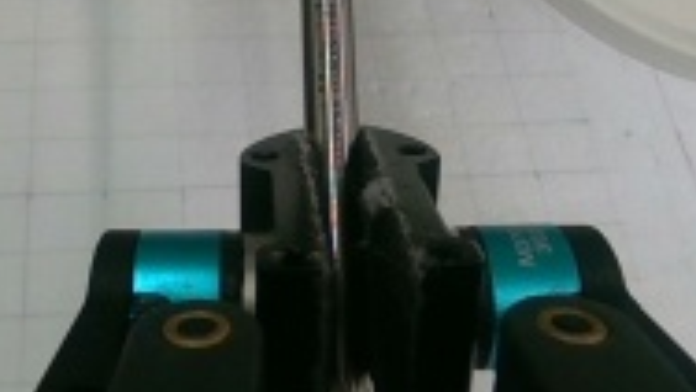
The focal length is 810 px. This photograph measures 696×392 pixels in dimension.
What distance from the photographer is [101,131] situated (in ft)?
0.84

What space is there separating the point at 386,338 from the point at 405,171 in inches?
0.78

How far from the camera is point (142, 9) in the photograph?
0.28 metres

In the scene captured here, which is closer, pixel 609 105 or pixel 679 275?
pixel 679 275

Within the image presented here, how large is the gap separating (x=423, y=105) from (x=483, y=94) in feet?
0.07

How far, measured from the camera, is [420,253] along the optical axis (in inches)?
3.09

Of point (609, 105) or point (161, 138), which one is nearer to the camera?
point (161, 138)

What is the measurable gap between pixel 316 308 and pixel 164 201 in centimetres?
17.8

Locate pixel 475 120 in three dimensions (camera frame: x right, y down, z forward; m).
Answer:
(0.043, -0.026, 0.284)

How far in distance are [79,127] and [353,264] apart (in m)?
0.18

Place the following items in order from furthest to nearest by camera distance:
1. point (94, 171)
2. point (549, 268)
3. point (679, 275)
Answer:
point (679, 275) > point (94, 171) > point (549, 268)

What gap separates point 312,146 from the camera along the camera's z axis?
0.365ft

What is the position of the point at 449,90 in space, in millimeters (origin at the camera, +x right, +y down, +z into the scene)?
(35, -37, 287)

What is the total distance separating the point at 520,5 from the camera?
0.31 metres

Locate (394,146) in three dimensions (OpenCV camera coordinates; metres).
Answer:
(0.006, -0.006, 0.104)

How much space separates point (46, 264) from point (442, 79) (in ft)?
0.49

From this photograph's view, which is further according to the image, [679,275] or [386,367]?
[679,275]

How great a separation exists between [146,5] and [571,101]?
0.15 m

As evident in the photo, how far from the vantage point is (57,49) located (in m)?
0.27

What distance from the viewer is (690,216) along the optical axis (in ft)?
0.92

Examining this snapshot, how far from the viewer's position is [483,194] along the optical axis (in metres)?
0.27

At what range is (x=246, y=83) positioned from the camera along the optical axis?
273mm

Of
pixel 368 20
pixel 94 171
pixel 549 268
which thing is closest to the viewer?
pixel 549 268
